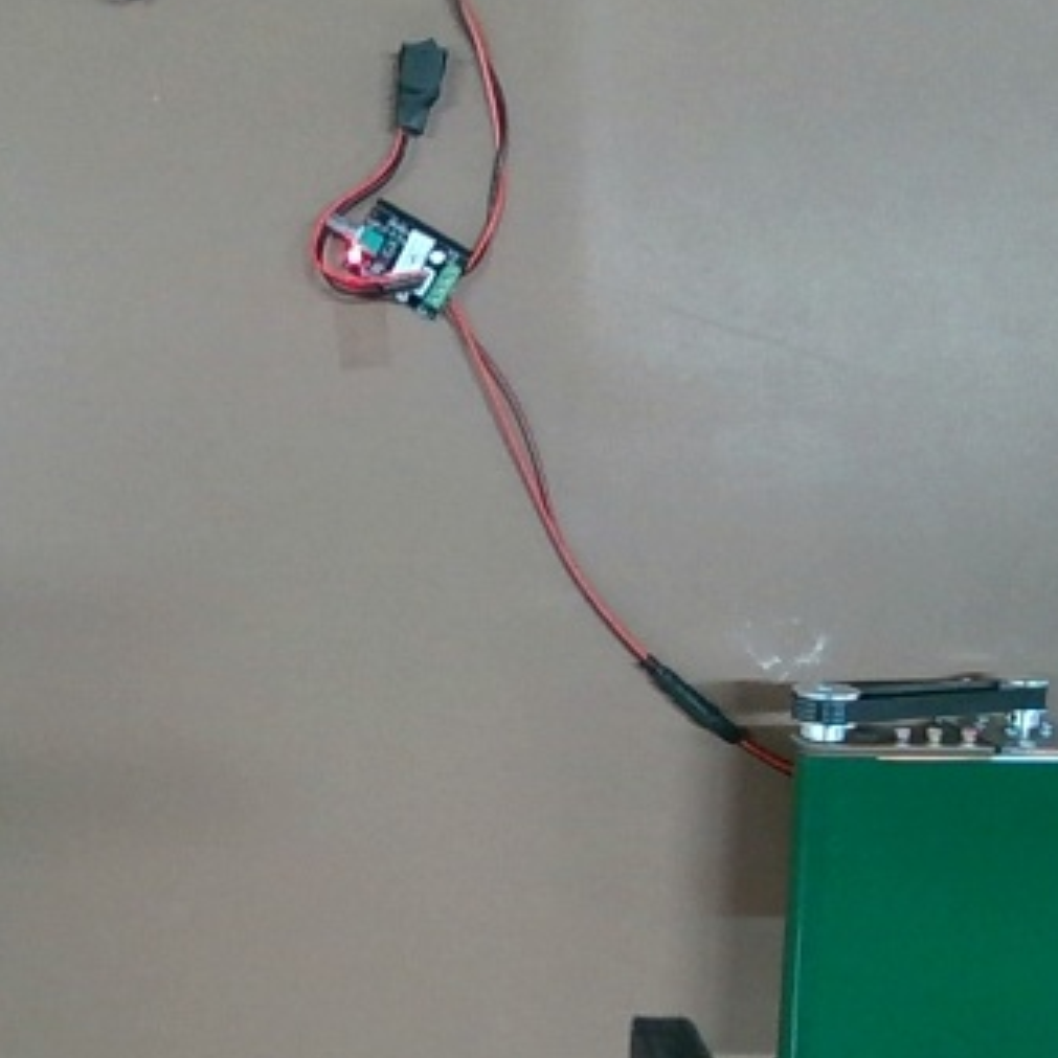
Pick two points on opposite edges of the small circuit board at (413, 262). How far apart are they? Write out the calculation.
True span ≈ 4.9 cm
Edge pixels: (358, 232), (454, 286)
Span in the image = √((454 - 358)² + (286 - 232)²) = 110 px
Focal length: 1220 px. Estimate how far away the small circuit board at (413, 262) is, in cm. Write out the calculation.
Distance from the camera = focal length · true span / span in the image = 1220 · 4.9 / 110 = 54.3 cm
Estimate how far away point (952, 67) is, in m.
0.54
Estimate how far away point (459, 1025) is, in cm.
60.3
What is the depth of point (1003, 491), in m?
0.56
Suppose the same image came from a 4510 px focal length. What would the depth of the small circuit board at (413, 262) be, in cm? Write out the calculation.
Distance from the camera = focal length · true span / span in the image = 4510 · 4.9 / 110 = 200.9 cm
